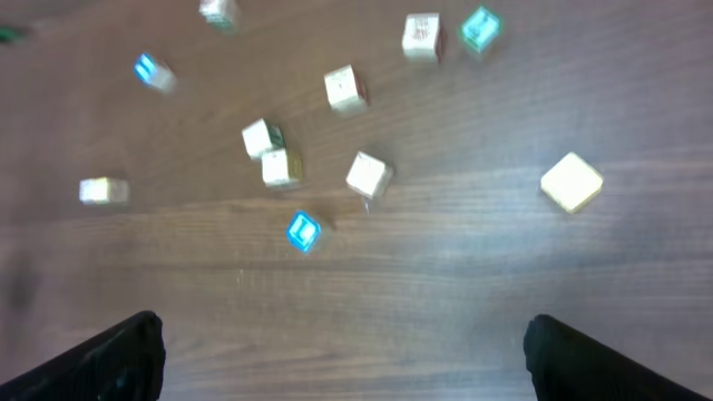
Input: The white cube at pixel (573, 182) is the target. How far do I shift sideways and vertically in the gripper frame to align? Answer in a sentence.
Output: The alignment correction needed for the white cube at pixel (573, 182) in gripper coordinates is 0.157 metres to the right and 0.025 metres down.
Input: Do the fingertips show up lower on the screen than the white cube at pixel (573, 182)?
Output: Yes.
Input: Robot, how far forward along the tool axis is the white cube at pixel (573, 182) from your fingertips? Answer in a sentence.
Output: Ignoring sideways offset, the white cube at pixel (573, 182) is ahead of the fingertips along the tool axis by 0.169 metres.
